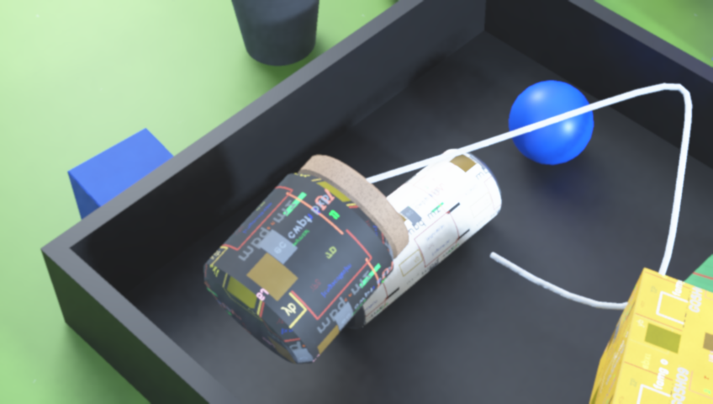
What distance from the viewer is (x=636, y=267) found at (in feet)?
2.761

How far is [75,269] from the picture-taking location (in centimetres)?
76.1

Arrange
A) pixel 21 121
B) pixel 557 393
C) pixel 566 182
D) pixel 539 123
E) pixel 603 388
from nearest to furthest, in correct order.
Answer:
pixel 603 388
pixel 557 393
pixel 539 123
pixel 566 182
pixel 21 121

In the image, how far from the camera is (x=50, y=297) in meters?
0.843

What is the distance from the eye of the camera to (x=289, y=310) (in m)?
0.693

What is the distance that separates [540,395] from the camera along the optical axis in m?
0.780

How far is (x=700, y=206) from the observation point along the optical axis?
873 millimetres

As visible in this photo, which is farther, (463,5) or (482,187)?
(463,5)

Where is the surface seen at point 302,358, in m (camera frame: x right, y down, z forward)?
(-0.030, 0.085, 0.714)

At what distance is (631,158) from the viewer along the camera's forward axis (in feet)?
2.965

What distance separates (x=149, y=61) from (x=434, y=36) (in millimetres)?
218

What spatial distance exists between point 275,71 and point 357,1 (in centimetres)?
10.0

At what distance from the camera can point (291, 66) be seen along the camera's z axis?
97.9 cm

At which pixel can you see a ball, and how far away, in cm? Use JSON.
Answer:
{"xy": [555, 135], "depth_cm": 86.2}

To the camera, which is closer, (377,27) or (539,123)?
(539,123)

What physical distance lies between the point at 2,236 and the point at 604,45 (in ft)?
1.417

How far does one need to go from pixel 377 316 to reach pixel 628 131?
23.8 centimetres

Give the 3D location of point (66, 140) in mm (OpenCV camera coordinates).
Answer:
(-208, -44, 935)
